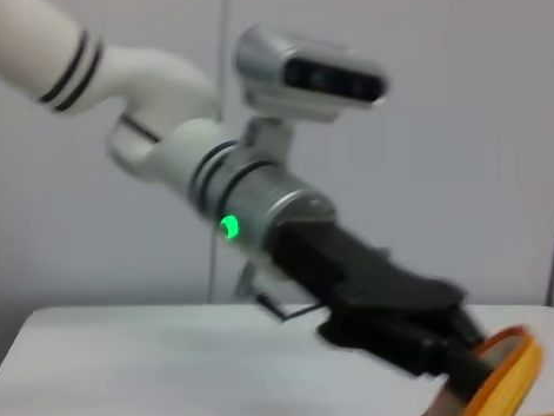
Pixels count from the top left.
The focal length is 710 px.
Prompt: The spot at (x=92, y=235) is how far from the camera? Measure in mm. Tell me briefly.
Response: The spot at (x=92, y=235) appears at a camera distance of 819 millimetres.

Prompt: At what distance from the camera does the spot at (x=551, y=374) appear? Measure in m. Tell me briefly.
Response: The z-distance from the camera to the spot at (x=551, y=374) is 0.749 metres.

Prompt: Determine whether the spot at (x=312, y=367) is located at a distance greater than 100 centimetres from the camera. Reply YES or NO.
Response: NO

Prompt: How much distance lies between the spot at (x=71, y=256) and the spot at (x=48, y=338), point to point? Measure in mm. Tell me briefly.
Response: Between the spot at (x=71, y=256) and the spot at (x=48, y=338), the distance is 104 millimetres.

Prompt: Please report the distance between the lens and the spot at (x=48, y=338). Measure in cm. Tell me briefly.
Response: The camera is separated from the spot at (x=48, y=338) by 76.1 centimetres.

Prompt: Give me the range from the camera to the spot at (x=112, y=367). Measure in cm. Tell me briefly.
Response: The spot at (x=112, y=367) lies at roughly 70.7 centimetres from the camera.

